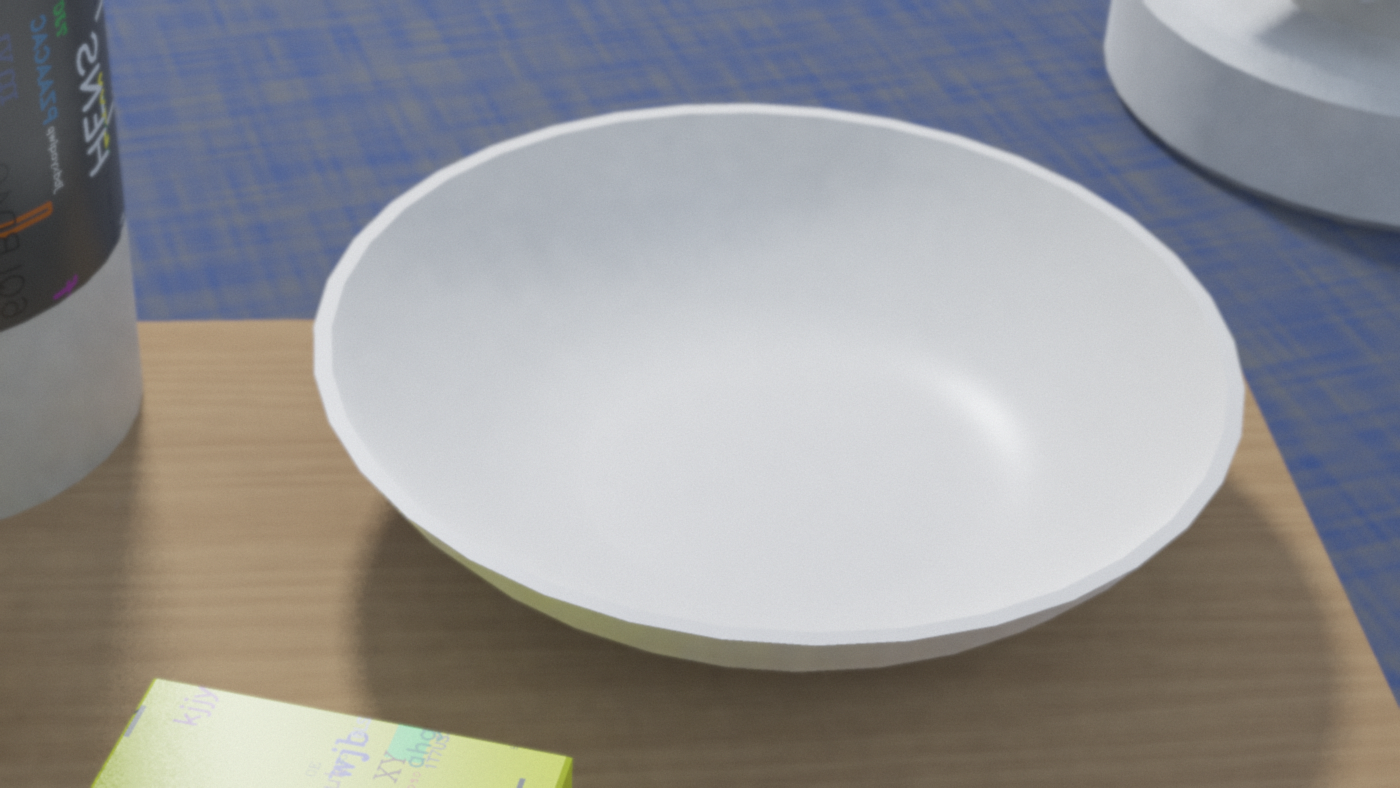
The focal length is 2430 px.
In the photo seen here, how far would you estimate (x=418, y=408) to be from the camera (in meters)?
0.452

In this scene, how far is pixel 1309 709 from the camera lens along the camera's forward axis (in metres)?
0.424

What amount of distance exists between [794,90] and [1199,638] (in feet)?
0.678

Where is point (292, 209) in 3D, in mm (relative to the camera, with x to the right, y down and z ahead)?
(-90, -41, 539)

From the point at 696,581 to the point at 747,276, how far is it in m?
0.090

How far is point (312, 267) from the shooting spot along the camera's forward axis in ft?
1.710

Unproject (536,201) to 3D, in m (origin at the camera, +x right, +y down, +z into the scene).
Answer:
(-0.033, -0.039, 0.494)

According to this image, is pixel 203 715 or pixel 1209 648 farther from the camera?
pixel 1209 648

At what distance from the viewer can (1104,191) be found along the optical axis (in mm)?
563

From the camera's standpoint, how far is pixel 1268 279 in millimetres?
536

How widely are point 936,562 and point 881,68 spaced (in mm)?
195

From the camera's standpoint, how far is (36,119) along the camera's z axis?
413mm

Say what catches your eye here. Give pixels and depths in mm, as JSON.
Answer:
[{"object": "bowl", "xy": [778, 383], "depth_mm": 488}]

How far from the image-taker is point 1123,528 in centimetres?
42.9

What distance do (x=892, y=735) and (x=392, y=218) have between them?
0.462ft

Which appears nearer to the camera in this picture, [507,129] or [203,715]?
[203,715]

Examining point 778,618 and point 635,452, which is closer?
point 778,618

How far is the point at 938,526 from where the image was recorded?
454mm
